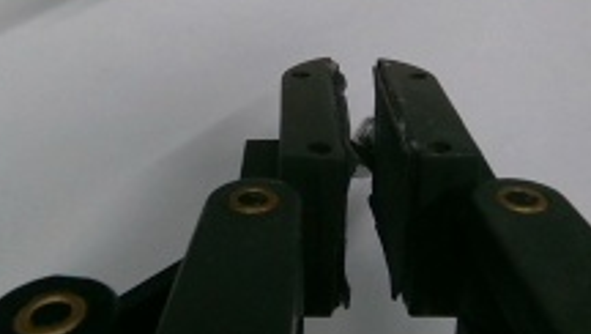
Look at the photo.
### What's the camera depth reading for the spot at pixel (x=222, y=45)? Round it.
roughly 13 cm

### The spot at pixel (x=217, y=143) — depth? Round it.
roughly 12 cm

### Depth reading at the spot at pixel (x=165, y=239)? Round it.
roughly 12 cm

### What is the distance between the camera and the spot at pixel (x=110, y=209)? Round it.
roughly 12 cm

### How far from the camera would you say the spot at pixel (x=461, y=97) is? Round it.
roughly 14 cm

